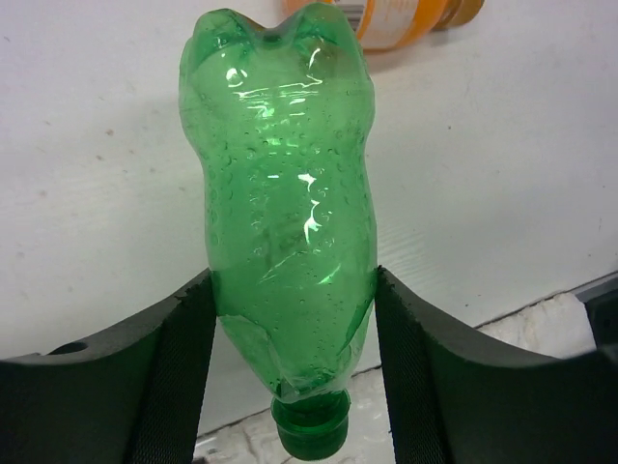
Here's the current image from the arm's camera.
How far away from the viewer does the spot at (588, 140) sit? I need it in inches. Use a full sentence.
The z-distance from the camera to the spot at (588, 140) is 10.9 inches.

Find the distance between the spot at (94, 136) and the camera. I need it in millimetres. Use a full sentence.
The spot at (94, 136) has a depth from the camera of 216 millimetres.

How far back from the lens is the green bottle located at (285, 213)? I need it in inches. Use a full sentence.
In this image, the depth of the green bottle located at (285, 213) is roughly 4.3 inches.

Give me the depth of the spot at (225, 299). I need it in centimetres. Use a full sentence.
Looking through the camera, the spot at (225, 299) is about 12.0 centimetres away.

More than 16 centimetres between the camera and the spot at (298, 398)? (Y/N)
N

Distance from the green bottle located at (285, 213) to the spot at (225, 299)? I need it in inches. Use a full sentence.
The real-world distance between the spot at (225, 299) and the green bottle located at (285, 213) is approximately 1.4 inches.

